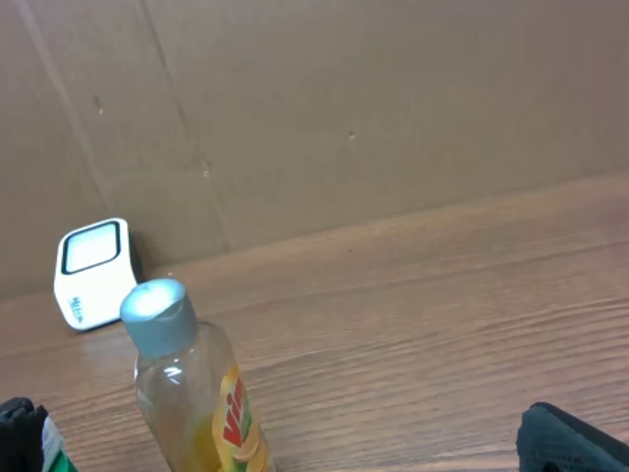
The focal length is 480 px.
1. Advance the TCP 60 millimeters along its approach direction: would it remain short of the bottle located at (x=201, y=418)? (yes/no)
Yes
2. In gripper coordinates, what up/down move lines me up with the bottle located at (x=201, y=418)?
Move the gripper 9 centimeters down.
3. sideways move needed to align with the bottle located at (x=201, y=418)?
Just about 4 centimeters to the left.
